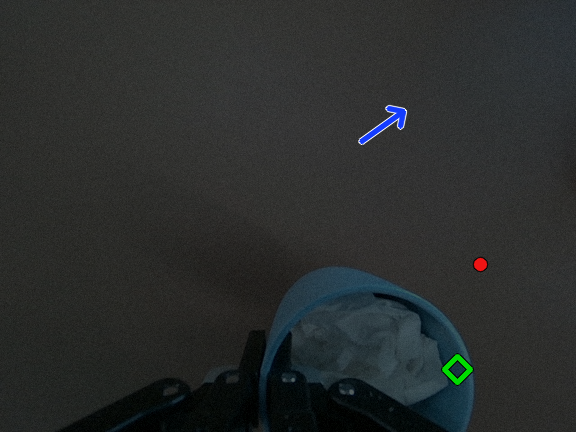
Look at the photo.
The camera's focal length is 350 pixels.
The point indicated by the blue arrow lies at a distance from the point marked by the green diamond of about 18.9cm.
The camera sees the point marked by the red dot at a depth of 28.0cm.
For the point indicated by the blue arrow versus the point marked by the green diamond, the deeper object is the point indicated by the blue arrow.
